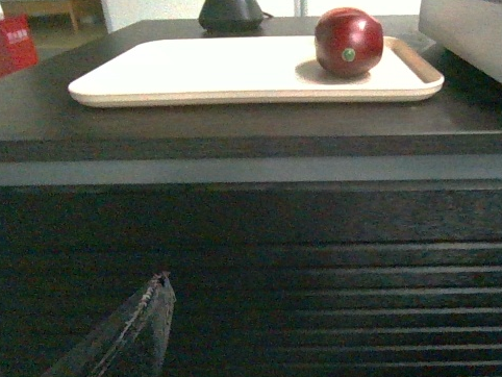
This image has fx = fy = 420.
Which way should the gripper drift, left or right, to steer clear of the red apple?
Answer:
left
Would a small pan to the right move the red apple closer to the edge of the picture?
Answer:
no
